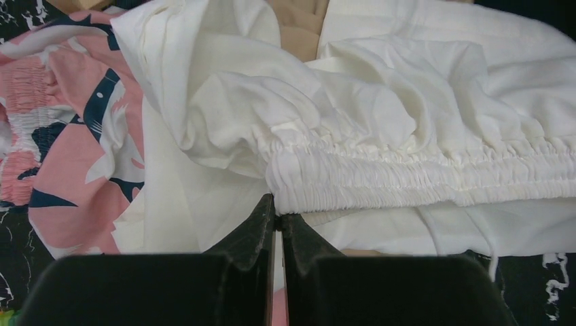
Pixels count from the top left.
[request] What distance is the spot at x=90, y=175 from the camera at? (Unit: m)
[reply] The camera is 0.245 metres from the spot at x=90, y=175.
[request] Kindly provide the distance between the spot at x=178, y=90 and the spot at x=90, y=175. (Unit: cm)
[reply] 14.9 centimetres
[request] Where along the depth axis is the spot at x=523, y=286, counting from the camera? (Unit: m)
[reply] 0.290 metres or so.
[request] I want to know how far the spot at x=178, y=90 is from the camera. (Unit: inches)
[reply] The spot at x=178, y=90 sits about 6.1 inches away.
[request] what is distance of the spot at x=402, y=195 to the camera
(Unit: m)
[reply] 0.184 metres or so.
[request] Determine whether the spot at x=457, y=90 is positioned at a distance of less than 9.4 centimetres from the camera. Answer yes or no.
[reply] no
